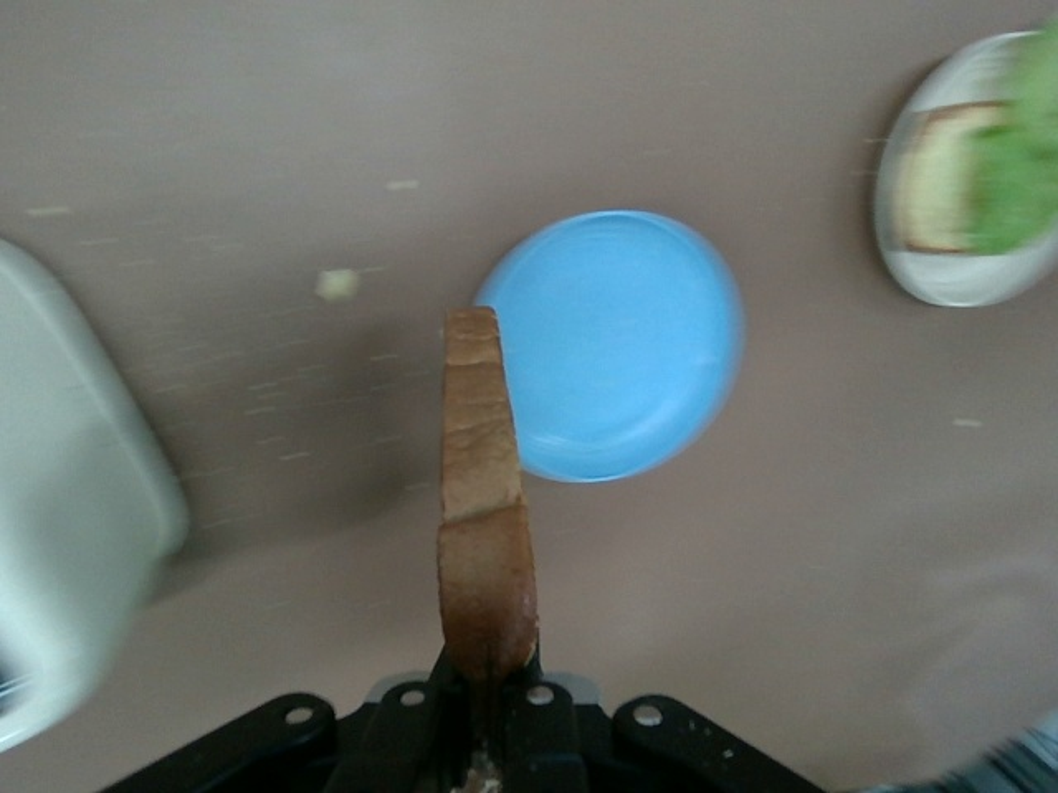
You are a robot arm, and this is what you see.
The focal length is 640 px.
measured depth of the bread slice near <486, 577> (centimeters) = 12.1
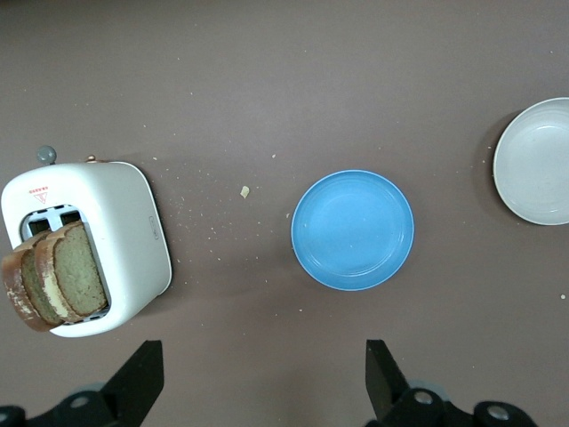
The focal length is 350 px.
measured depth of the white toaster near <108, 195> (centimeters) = 43.7
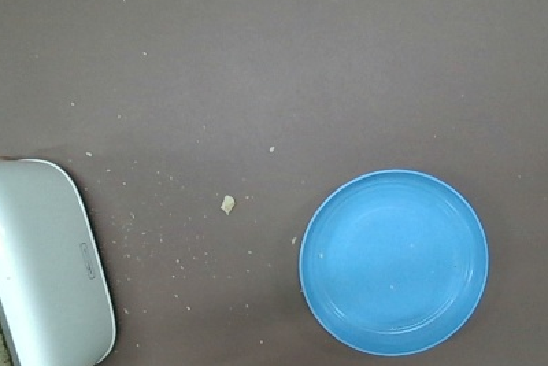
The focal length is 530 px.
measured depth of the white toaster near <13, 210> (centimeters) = 43.5
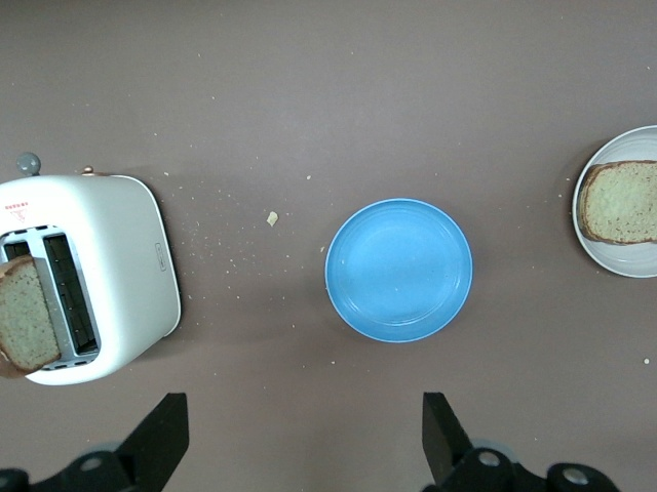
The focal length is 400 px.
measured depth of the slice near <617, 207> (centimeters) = 51.3
